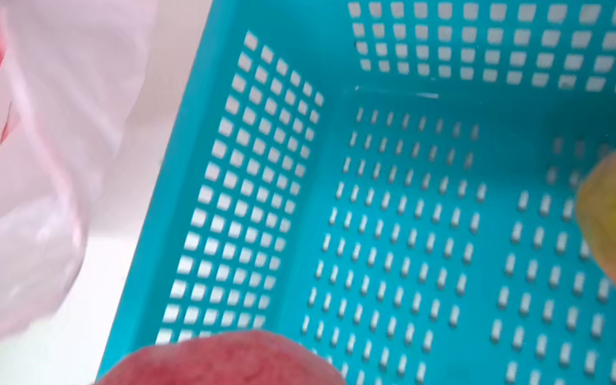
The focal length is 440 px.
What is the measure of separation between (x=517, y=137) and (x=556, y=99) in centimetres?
2.4

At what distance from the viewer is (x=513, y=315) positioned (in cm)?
23.8

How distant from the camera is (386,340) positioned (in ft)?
0.828

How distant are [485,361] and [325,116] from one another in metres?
0.147

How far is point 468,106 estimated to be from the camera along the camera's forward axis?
0.874ft

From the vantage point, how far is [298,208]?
0.273 metres

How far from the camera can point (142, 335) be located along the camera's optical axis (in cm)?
18.6

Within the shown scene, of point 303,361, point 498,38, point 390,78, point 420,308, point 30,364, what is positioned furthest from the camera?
point 30,364

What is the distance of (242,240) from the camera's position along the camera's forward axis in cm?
23.6

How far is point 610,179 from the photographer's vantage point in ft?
0.632

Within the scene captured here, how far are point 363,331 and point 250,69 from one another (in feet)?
0.478

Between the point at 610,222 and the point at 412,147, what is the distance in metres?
0.101

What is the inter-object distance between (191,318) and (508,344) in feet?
0.497

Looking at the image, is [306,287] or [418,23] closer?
[418,23]

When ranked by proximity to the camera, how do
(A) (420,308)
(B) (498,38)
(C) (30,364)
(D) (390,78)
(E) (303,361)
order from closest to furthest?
(E) (303,361), (B) (498,38), (A) (420,308), (D) (390,78), (C) (30,364)

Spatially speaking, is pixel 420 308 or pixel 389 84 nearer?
pixel 420 308

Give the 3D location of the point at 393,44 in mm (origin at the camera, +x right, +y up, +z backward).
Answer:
(43, 75, -248)

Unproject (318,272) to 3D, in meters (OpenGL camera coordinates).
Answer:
(0.004, -0.043, -0.272)

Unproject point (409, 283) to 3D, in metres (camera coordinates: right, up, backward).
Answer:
(0.051, -0.044, -0.256)

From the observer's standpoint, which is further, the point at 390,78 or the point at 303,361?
the point at 390,78

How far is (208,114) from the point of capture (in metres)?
0.200

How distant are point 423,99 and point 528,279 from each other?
0.336 ft

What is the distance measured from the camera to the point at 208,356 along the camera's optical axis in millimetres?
83
